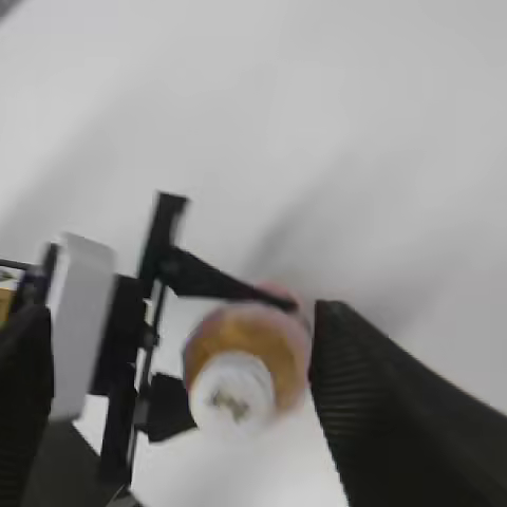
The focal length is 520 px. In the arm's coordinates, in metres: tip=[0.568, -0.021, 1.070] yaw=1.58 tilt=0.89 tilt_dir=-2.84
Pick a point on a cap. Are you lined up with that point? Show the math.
Cap: pixel (233, 397)
Where the gripper would land, going straight down: (256, 386)
Gap right in the image ≈ -0.009 m
Gap up in the image ≈ -0.004 m
Image right, in the arm's axes = (cos(yaw), sin(yaw)) = (cos(1.58), sin(1.58)) = (-0.009, 1.000)
Image up, in the arm's axes = (-sin(yaw), cos(yaw)) = (-1.000, -0.009)
Move = gap right · image right + gap up · image up = -0.009 · (-0.009, 1.000) + (-0.004) · (-1.000, -0.009) = (0.004, -0.009) m
New position = tip + move = (0.568, -0.021) + (0.004, -0.009) = (0.572, -0.030) m
Distance to move = √(0.004² + (-0.009)²) = 0.010 m
Lined up (within 0.02 m)? 0.010 < 0.02, so yes
